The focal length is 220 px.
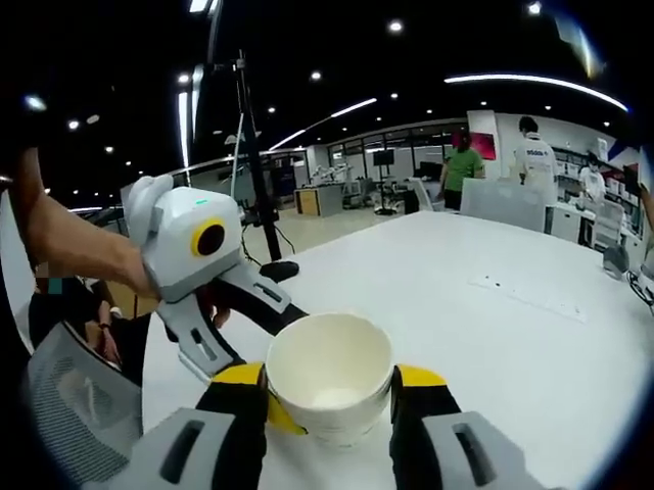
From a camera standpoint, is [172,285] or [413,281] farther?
[413,281]

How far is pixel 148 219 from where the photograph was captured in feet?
0.326

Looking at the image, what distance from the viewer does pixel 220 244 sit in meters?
0.134

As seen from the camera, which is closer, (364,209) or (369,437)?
(369,437)

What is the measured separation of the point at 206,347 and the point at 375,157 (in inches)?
183.61

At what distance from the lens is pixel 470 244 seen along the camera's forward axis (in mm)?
528

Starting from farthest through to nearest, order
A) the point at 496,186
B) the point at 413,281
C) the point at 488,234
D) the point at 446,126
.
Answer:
the point at 446,126, the point at 496,186, the point at 488,234, the point at 413,281

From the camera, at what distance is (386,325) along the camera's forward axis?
0.294m

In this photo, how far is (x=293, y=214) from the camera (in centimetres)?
565.8

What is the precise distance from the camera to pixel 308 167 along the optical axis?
5.414m

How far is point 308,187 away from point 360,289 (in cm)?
492.6

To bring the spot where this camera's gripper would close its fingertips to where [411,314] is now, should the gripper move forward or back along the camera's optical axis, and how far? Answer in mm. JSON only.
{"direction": "forward", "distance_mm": 176}

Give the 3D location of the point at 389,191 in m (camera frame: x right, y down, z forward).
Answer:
(1.478, -1.684, 4.785)

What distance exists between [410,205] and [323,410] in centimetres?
454.6

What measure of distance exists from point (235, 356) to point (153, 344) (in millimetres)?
319

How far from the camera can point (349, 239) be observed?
693mm

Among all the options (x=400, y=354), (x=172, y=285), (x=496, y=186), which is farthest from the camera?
(x=496, y=186)

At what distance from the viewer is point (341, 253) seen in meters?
0.588

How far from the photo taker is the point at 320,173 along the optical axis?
502.5 centimetres

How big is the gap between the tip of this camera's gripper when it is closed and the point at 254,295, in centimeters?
8.4

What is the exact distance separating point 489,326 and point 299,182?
19.235 ft

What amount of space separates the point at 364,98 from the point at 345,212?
2760 mm

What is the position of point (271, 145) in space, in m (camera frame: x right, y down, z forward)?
(-1.552, -3.224, 5.179)

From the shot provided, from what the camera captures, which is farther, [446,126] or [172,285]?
[446,126]

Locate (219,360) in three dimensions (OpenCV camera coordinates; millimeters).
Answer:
(-69, 63, 115)

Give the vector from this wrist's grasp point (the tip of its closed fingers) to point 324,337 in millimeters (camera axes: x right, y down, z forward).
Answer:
(-13, -9, -1)

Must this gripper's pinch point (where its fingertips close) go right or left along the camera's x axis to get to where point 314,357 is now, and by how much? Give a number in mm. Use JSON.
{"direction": "left", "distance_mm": 19}
